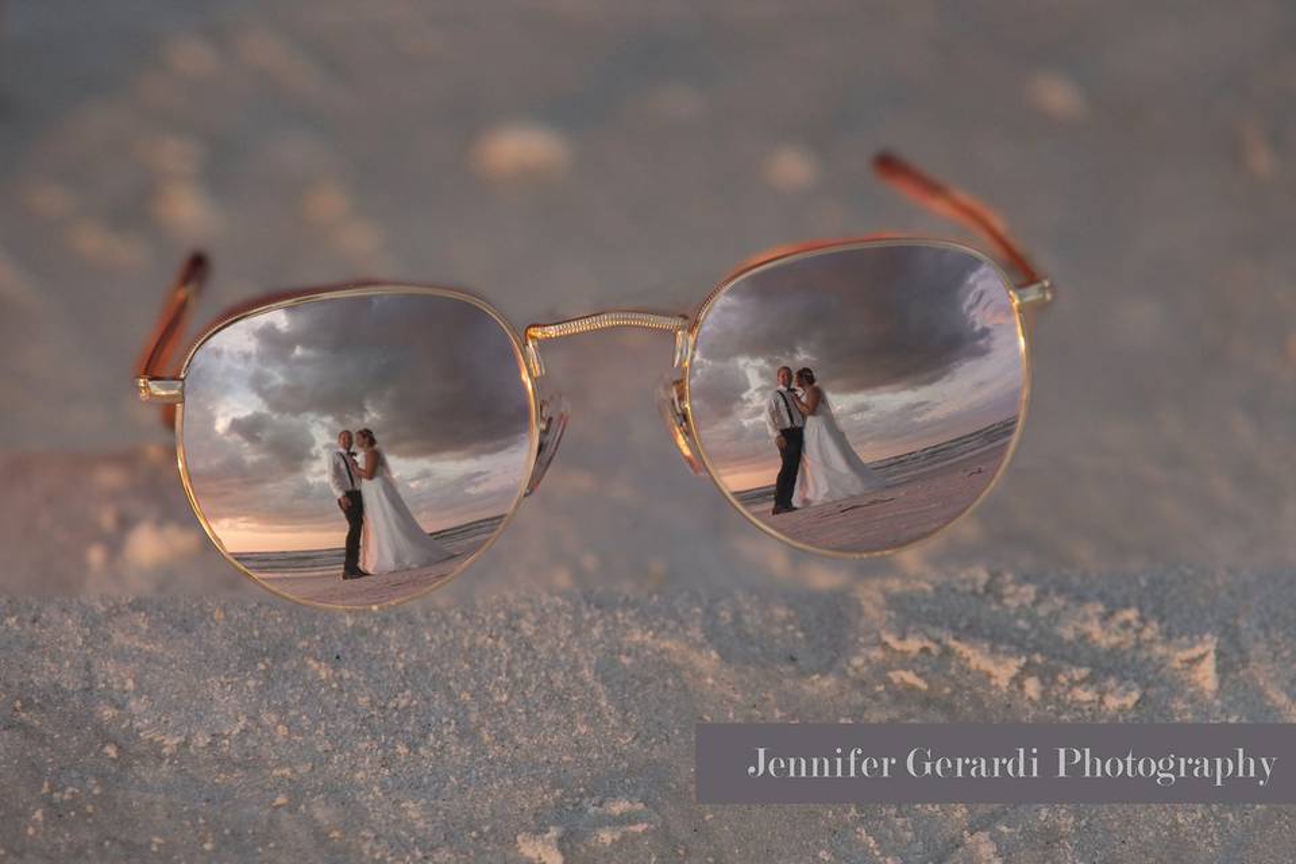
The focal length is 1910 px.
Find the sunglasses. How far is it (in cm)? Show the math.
Pixel: (481, 423)
Edges: (177, 450), (1028, 355)
Size in the image = √((1028 - 177)² + (450 - 355)²) = 856 px
True size ≈ 12.4 cm
Depth = focal length · true size / size in the image = 1910 · 12.4 / 856 = 27.7 cm
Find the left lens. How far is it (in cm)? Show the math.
Pixel: (371, 409)
Edges: (188, 479), (531, 404)
Size in the image = √((531 - 188)² + (479 - 404)²) = 351 px
True size ≈ 5.0 cm
Depth = focal length · true size / size in the image = 1910 · 5.0 / 351 = 27.2 cm
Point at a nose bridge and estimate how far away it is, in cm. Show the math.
Pixel: (664, 392)
Edges: (531, 373), (683, 381)
Size in the image = √((683 - 531)² + (381 - 373)²) = 152 px
True size ≈ 2.3 cm
Depth = focal length · true size / size in the image = 1910 · 2.3 / 152 = 28.9 cm
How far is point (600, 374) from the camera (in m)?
0.32
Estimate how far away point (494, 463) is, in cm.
27.8
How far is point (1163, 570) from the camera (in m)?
0.29
